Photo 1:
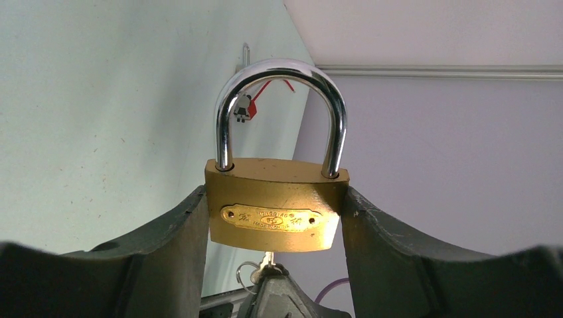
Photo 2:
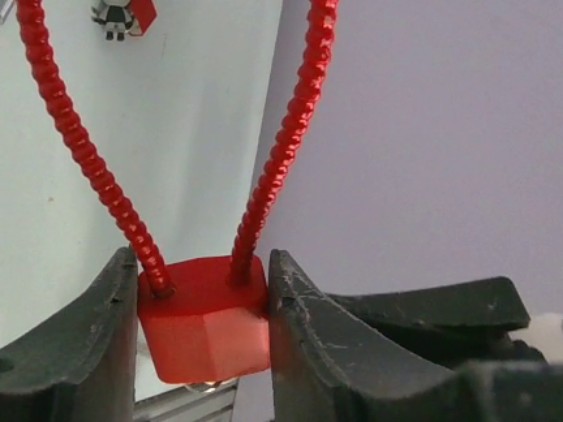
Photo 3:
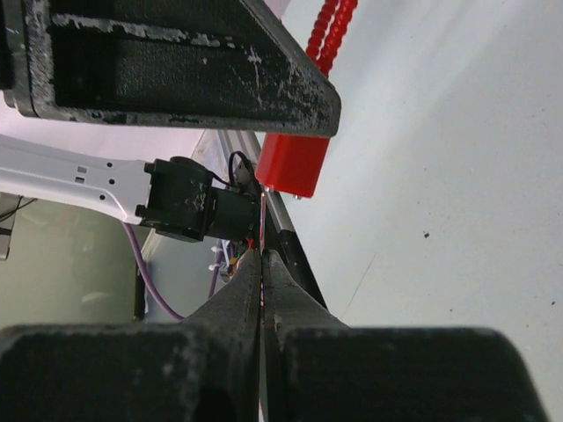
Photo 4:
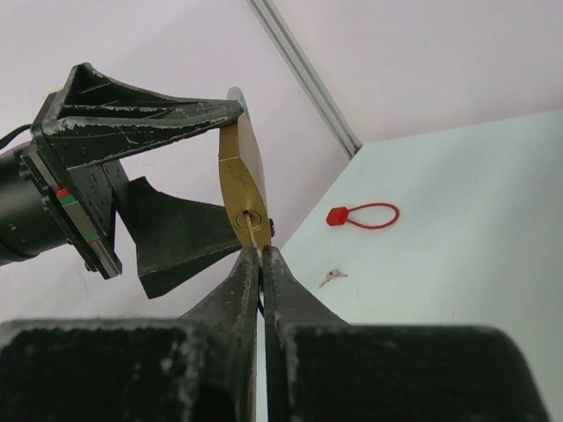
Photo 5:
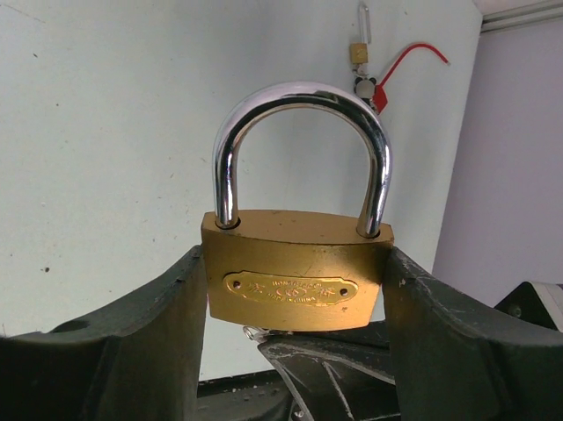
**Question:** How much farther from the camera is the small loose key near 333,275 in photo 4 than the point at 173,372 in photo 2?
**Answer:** 44.8 cm.

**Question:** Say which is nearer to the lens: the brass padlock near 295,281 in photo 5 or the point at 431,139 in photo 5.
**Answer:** The brass padlock near 295,281 in photo 5.

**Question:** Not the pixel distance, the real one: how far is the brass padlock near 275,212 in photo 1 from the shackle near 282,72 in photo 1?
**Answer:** 6.5 cm.

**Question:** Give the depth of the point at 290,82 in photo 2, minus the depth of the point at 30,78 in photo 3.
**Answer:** 72.6 cm.

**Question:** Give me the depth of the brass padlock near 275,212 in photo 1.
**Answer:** 13.5 cm.

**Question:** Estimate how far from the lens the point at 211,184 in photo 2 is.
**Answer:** 69.0 cm.

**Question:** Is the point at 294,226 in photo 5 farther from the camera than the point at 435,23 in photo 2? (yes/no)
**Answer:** No.

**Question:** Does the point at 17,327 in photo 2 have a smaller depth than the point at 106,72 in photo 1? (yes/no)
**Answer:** No.

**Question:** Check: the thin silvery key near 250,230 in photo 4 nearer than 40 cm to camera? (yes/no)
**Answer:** Yes.

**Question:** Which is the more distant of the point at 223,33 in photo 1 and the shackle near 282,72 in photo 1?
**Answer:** The point at 223,33 in photo 1.

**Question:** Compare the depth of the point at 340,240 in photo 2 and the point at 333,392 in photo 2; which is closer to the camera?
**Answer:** The point at 333,392 in photo 2.

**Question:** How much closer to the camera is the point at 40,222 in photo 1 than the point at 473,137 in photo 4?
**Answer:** 34.8 cm.

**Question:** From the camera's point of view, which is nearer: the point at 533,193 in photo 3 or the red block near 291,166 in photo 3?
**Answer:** The red block near 291,166 in photo 3.

